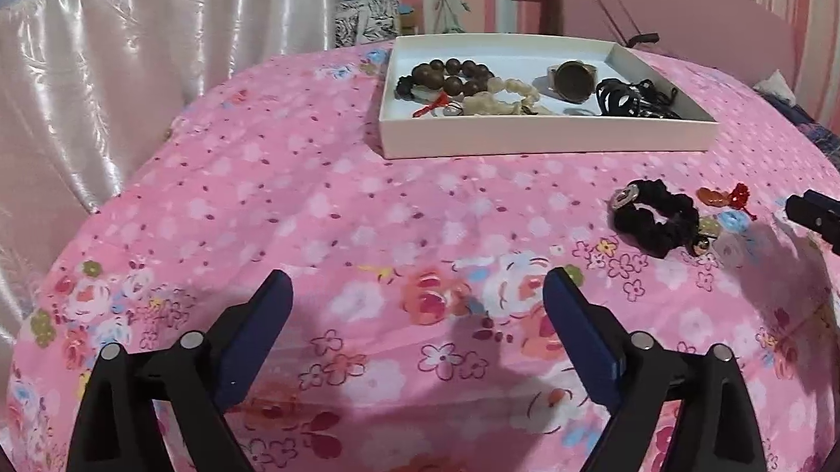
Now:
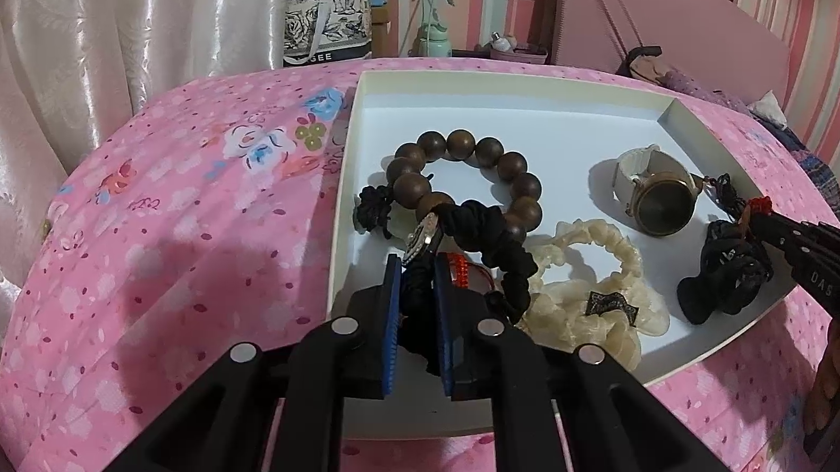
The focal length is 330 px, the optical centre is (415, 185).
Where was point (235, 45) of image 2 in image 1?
[298, 40]
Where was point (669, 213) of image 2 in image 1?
[577, 87]
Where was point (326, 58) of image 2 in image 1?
hidden
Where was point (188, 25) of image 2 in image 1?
[264, 22]
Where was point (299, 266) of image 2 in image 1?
[366, 111]
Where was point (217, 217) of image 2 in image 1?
[318, 97]
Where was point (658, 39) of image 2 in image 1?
[655, 27]
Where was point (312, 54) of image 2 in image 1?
hidden
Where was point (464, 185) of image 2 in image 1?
hidden
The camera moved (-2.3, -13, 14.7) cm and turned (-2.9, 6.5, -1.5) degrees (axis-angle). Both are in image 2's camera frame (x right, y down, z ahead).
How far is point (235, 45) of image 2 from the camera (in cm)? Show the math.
Same point in image 1: (298, 40)
Lens distortion: too large to triangulate
Estimated depth ≈ 45.3 cm
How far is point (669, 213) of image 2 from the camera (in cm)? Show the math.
Same point in image 1: (577, 87)
Lens distortion: too large to triangulate
Estimated depth ≈ 15.9 cm
